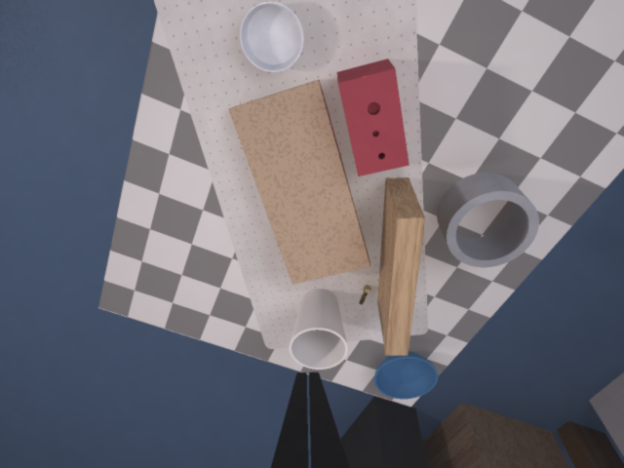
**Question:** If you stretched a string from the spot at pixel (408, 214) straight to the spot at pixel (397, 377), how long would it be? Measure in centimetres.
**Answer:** 34.6

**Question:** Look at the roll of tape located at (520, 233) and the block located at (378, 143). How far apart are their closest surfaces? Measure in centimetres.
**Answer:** 7.6

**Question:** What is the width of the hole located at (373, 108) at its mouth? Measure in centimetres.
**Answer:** 1.2

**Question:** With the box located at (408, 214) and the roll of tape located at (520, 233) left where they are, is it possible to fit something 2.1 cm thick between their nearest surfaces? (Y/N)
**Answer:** Y

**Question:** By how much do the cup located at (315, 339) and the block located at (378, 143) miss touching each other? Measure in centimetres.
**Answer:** 18.0

